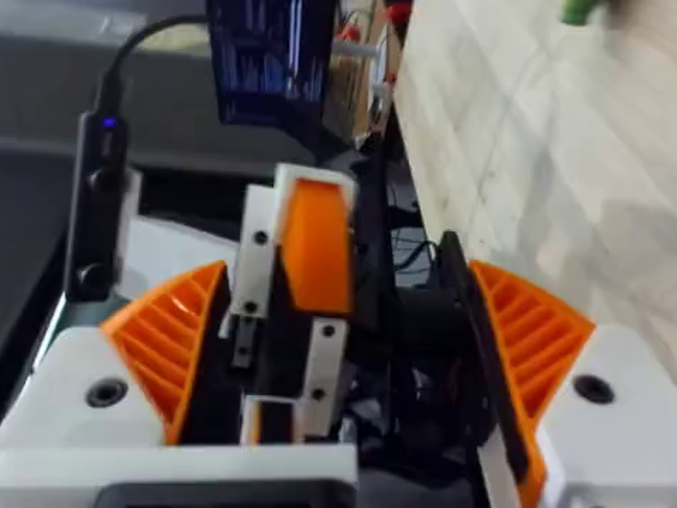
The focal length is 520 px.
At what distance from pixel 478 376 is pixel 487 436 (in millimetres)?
44

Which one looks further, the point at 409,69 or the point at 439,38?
the point at 409,69

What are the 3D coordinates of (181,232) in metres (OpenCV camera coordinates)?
(-0.095, -0.013, 0.309)

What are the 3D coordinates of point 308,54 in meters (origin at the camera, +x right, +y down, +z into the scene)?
(-0.075, -0.494, 1.267)

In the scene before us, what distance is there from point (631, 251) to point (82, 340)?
243 millimetres

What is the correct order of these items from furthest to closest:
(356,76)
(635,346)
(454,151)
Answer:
(356,76)
(454,151)
(635,346)

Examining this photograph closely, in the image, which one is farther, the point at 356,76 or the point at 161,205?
the point at 161,205

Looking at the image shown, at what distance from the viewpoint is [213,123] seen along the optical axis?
2.17 metres

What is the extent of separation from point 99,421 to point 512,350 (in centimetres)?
9.7

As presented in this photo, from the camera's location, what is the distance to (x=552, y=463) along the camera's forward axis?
0.330 ft

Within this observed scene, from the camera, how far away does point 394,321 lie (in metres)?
0.41

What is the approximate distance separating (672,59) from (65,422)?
0.27 m

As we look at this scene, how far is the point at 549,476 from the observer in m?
0.10

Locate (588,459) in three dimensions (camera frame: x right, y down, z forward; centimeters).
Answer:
(4.8, 3.9, 9.9)

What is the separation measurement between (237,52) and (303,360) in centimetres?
112.5

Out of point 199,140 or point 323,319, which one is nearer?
point 323,319

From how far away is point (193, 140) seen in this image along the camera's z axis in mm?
2227

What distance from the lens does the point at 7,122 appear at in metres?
2.10

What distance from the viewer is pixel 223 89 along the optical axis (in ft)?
4.34

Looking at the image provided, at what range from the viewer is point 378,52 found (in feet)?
4.24

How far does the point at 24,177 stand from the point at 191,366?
7.743 feet

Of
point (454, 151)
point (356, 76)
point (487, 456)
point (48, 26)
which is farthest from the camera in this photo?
point (48, 26)

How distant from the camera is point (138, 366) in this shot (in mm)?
121
